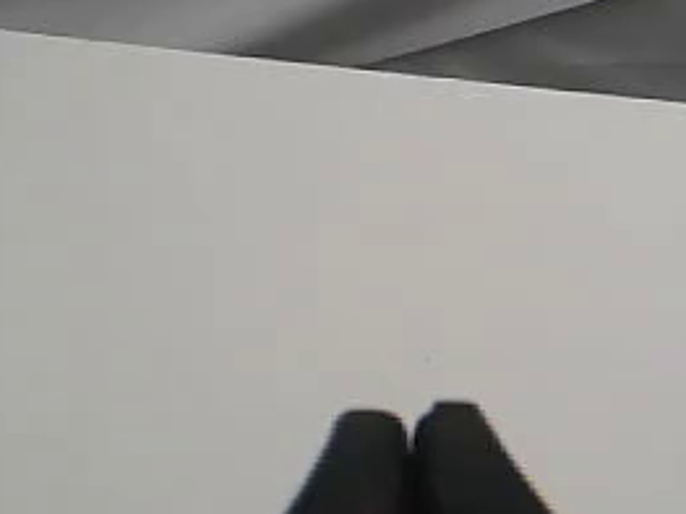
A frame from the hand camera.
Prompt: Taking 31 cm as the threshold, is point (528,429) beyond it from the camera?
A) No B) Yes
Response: B

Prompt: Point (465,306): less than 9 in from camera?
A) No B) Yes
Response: A

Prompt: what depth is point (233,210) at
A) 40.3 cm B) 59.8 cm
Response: B

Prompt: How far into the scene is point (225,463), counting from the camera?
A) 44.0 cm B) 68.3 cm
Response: A

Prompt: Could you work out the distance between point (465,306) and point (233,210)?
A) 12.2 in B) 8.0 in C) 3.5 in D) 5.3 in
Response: D

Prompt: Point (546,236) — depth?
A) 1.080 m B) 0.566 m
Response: B

